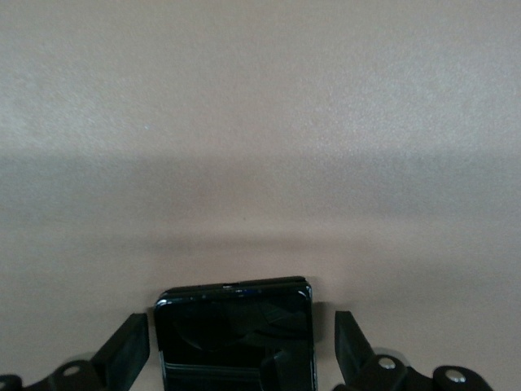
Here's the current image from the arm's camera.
**Question:** Can you tell me the distance from the gripper's fingers to the slab located at column 236, row 342 (cm)? No need to be exact. Digits only.
**Answer:** 2

